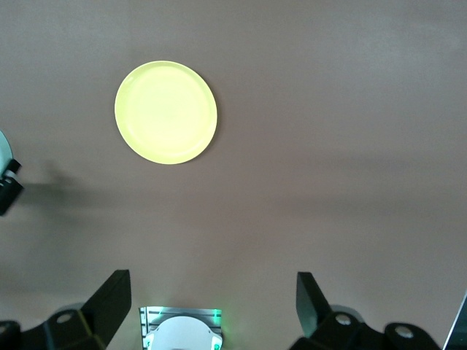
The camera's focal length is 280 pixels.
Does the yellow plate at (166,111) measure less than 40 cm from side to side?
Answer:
Yes
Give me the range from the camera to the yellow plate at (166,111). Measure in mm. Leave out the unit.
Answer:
525
